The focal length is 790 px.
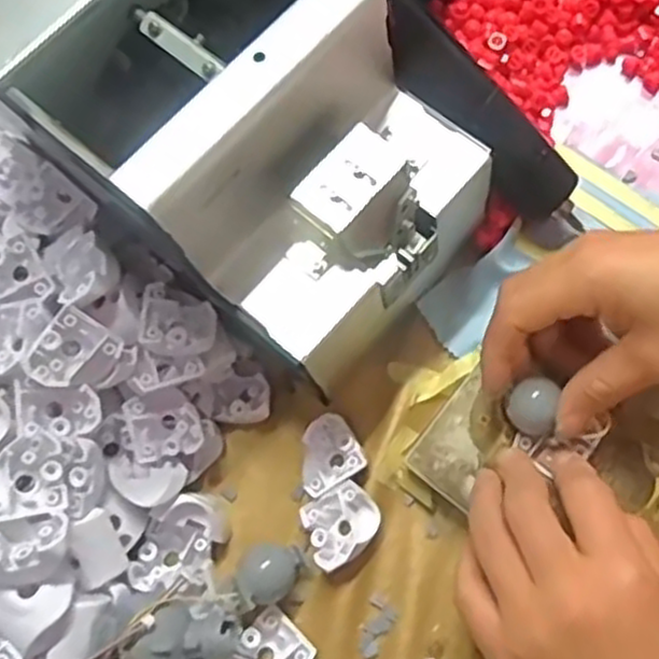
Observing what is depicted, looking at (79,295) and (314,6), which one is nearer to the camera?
(314,6)

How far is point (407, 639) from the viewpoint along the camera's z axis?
0.35m

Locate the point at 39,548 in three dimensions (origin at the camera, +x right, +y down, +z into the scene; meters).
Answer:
(-0.109, 0.082, 0.316)

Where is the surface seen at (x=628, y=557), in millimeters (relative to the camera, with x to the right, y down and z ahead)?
(106, 81, 275)

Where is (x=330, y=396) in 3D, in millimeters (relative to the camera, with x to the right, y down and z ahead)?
(1, 32, 383)

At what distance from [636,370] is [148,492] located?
21.2 cm

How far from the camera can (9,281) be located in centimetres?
36.1

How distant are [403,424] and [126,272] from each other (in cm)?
14.5

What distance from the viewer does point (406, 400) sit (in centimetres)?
37.7

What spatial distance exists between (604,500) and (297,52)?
20.0 cm

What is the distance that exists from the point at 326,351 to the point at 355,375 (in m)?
0.02

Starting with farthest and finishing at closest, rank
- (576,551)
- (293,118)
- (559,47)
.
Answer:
1. (559,47)
2. (293,118)
3. (576,551)

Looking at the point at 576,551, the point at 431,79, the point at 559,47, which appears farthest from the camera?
the point at 559,47

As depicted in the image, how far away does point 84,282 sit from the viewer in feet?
1.12

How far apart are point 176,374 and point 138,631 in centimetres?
10.6

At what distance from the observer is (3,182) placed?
0.39 m

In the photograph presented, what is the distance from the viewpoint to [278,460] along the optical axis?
1.291 ft

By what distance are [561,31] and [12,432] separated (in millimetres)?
342

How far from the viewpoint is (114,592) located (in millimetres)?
350

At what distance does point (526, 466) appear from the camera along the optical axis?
1.050 feet

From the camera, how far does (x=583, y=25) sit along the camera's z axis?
0.42m

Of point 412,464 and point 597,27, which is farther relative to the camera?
point 597,27

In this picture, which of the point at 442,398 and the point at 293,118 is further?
the point at 442,398
